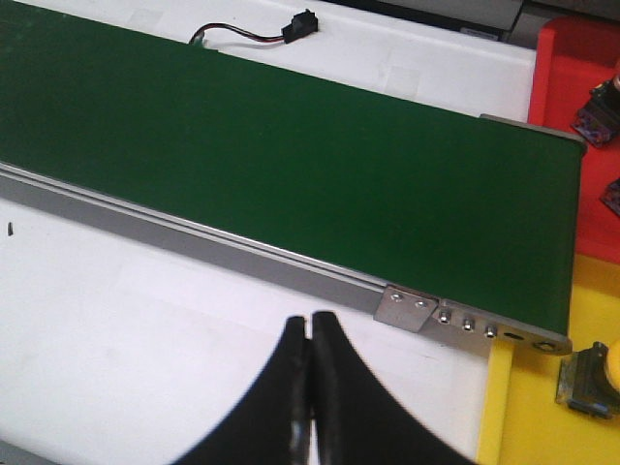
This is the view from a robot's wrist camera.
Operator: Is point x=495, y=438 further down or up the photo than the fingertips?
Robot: In the photo, point x=495, y=438 appears further down.
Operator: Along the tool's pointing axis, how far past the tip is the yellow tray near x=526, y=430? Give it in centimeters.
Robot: Close to 15.5 centimeters.
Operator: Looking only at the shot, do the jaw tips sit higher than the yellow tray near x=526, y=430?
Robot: Yes.
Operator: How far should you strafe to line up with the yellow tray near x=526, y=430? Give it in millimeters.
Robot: 143 millimeters to the right to line up with the yellow tray near x=526, y=430.
